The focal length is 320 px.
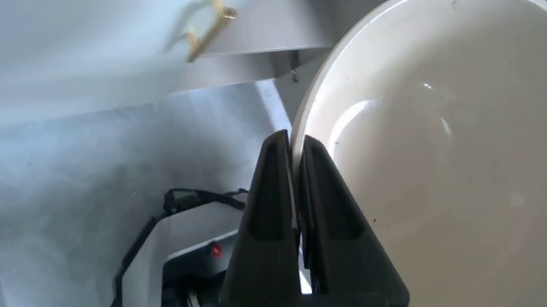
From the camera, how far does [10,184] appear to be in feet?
2.43

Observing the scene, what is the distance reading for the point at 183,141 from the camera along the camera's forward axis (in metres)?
0.95

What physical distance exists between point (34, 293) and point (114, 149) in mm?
410

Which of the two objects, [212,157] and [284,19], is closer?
[284,19]

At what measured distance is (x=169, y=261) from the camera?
711 mm

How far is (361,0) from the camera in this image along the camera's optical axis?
2.181 ft

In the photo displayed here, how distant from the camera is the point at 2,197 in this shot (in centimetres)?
73.4

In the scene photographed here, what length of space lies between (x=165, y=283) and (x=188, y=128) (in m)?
0.45

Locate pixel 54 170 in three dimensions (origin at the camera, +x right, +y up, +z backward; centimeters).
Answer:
(-55.0, -4.3, -78.7)

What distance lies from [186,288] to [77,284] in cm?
33.3

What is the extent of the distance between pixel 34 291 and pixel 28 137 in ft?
1.27

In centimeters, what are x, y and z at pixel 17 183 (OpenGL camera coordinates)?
(-61.4, -7.2, -74.8)

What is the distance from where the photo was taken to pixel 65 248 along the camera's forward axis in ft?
2.64

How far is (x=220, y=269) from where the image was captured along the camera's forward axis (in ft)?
2.46

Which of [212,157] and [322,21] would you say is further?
[212,157]

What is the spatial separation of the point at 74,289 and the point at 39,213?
0.738 feet

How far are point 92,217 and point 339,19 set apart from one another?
79.5cm

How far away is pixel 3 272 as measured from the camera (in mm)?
743

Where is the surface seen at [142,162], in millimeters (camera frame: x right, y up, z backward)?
(-370, -26, -894)

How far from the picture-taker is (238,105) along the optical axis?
3.416ft
